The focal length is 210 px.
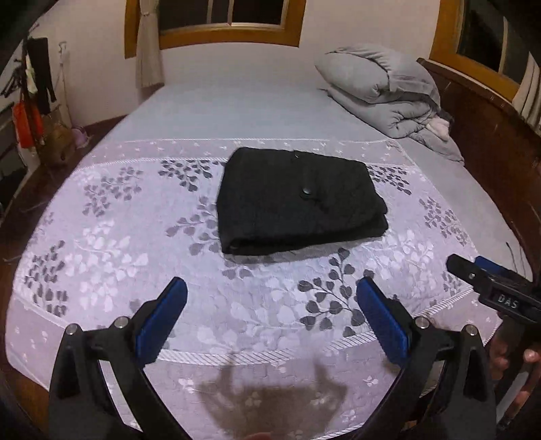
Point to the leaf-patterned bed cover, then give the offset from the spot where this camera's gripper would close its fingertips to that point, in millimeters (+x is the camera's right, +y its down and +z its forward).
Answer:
(112, 237), offset (-313, -14, 198)

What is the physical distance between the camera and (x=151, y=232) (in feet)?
1.153

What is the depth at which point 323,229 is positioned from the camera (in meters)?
0.329

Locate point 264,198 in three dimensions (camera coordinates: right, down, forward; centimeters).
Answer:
(-1.0, -4.7, 34.9)

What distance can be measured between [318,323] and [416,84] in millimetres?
1160

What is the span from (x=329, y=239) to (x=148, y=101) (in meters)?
1.219

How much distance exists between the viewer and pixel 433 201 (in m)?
0.518

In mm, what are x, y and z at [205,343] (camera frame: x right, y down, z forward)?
(-89, 157, 245)

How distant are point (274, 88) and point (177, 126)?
2.595ft

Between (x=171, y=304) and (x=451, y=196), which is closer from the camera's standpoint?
(x=171, y=304)

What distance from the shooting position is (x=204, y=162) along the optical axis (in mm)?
532

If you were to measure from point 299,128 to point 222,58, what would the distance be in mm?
1384

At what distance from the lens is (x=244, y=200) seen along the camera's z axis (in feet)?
1.109

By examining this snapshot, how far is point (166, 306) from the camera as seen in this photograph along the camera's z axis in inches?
3.39

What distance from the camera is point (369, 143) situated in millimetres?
735

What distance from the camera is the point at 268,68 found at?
1.509m

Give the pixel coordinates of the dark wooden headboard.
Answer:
(490, 135)

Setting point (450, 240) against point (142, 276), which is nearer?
point (142, 276)

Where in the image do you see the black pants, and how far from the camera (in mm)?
[299, 200], 358 mm

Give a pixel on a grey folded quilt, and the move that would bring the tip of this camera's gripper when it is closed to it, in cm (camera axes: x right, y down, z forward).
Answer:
(382, 91), offset (54.9, -70.2, 64.5)

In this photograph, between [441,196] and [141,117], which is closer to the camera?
[441,196]
